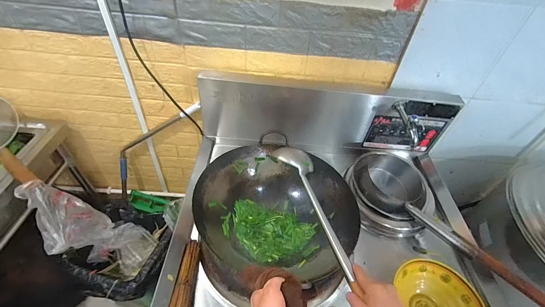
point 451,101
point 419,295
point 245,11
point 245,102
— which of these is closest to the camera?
point 419,295

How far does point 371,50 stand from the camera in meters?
0.825

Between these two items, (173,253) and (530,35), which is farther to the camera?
(530,35)

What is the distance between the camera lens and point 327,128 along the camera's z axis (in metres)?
1.166

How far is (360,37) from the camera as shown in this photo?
2.620 ft

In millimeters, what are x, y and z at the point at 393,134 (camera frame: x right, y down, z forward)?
(426, -68, 940)

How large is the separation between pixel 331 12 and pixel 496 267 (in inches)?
30.91

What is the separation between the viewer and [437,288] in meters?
0.666

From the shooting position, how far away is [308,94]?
43.60 inches

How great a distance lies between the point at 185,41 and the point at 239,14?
0.191 metres

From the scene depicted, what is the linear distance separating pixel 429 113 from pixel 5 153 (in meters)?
1.372

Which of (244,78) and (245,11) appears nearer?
(245,11)

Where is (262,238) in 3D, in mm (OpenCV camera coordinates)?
(-27, 227, 710)

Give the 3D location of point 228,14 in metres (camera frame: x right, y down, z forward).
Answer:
(-0.125, -0.396, 0.757)

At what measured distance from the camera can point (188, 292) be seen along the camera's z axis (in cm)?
62.3

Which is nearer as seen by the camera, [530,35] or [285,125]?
[530,35]

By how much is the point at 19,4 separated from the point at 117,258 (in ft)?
3.039

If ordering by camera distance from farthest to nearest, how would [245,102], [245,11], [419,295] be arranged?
[245,102] > [245,11] > [419,295]

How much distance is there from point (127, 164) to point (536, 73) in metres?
1.538

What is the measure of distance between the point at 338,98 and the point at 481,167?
2.205 ft

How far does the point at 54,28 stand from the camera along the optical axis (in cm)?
78.5

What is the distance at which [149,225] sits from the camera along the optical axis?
44.80 inches

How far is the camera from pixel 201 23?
2.531 ft
